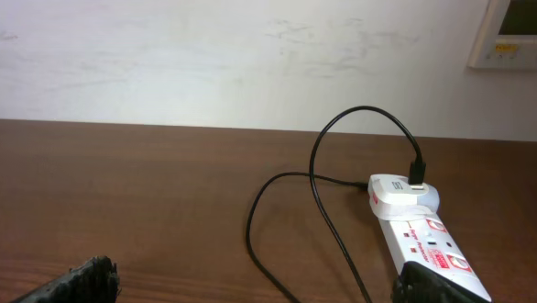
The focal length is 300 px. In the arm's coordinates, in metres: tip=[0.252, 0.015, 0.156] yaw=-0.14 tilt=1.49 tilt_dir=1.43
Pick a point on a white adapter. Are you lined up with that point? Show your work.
White adapter: pixel (404, 206)
Where the gripper would land if it went straight down: below the image
Error right in the image ≈ 0.162 m
Error up in the image ≈ 0.201 m
Image right, in the arm's axes = (cos(yaw), sin(yaw)) = (cos(-0.14), sin(-0.14)) = (0.990, -0.140)
Image up, in the arm's axes = (-sin(yaw), cos(yaw)) = (0.140, 0.990)
Move = error right × image right + error up × image up = 0.162 × (0.990, -0.140) + 0.201 × (0.140, 0.990) = (0.189, 0.176) m
Goal = tip + move = (0.252, 0.015) + (0.189, 0.176) = (0.441, 0.191) m
Length of the move = √(0.189² + 0.176²) = 0.258 m
Lined up (within 0.02 m)? 0.258 ≥ 0.02, so no
